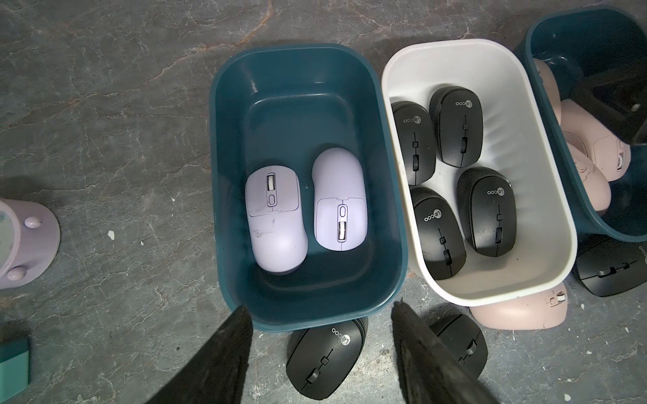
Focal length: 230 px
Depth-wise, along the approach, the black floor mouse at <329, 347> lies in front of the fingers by 2.8 in.
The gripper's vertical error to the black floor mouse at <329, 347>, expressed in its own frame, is 5.3 in down.
